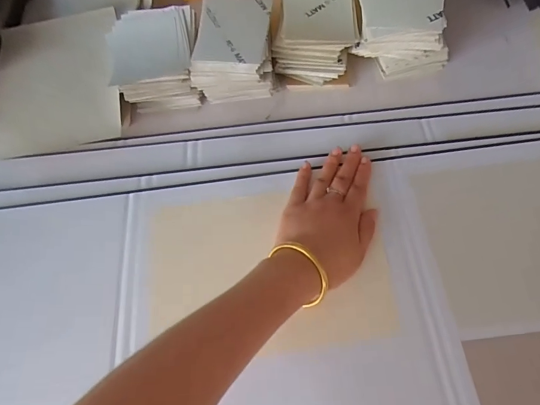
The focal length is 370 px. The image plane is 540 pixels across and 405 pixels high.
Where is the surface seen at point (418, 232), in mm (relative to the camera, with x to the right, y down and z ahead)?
(151, 30, 366)

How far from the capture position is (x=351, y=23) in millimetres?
427

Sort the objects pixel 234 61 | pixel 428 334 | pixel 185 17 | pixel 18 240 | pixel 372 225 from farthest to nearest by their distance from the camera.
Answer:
pixel 18 240
pixel 185 17
pixel 234 61
pixel 372 225
pixel 428 334

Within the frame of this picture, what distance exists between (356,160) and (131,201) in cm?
25.0

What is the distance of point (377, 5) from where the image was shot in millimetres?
413

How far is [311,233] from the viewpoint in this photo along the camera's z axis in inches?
12.95

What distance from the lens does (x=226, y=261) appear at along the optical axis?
0.395 meters

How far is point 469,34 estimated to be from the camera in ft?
1.593

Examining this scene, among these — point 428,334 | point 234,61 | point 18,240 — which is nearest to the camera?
point 428,334

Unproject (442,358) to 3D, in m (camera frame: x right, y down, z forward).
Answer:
(0.149, 0.133, 0.312)

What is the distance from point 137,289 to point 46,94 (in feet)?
1.026

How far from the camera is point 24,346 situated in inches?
23.48

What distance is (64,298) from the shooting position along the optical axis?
0.661 metres

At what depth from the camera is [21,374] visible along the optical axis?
0.590 metres

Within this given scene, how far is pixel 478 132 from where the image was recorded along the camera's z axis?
41.7cm

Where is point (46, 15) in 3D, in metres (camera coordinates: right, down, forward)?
(-0.333, -0.282, 0.568)

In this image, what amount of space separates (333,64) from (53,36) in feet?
1.289

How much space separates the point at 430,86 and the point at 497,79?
8.2 cm

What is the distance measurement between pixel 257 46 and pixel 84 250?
0.485 metres

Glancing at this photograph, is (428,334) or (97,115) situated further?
(97,115)

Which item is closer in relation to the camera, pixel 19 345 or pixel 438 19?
pixel 438 19

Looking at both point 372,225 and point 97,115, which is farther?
point 97,115

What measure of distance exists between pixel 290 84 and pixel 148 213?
0.800ft
